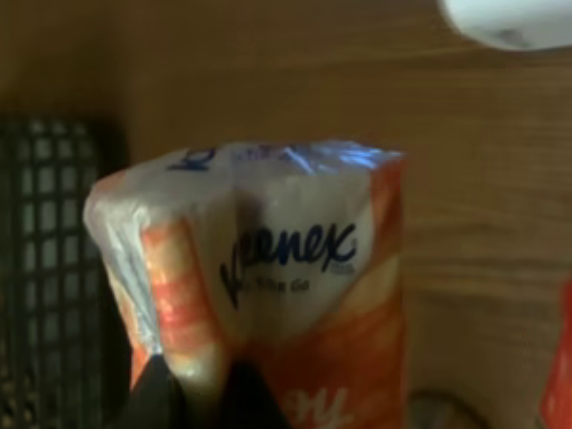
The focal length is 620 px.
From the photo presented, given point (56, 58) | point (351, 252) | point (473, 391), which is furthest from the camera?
point (56, 58)

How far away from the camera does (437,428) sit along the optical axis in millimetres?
358

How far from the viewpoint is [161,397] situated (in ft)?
0.256

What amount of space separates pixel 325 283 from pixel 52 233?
20.64 inches

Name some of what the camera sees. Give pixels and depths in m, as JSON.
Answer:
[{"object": "soft orange-and-white Kleenex tissue pack", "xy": [264, 300], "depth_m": 0.094}]

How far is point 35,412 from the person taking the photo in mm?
587

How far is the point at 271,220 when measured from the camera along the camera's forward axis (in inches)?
3.58

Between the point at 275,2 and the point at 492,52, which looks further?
the point at 275,2

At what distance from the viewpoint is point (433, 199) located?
1.224ft

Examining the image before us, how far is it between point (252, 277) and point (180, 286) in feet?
0.045

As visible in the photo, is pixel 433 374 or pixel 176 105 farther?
pixel 176 105

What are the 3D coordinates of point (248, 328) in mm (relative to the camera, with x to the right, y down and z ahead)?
(-6, 17, 93)

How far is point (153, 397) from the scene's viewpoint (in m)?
0.078

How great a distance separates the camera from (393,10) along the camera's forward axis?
0.379 m

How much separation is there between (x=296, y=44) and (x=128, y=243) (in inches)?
14.74

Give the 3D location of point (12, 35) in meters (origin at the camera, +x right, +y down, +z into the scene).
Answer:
(-0.403, -0.264, 0.854)

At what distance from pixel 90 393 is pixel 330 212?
60.3 cm

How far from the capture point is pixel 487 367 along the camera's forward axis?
0.360 m
